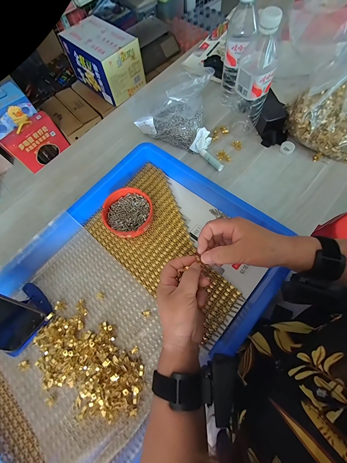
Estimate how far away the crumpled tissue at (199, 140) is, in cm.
50.7
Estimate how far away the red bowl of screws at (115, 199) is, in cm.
42.7
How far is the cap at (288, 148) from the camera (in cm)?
50.5
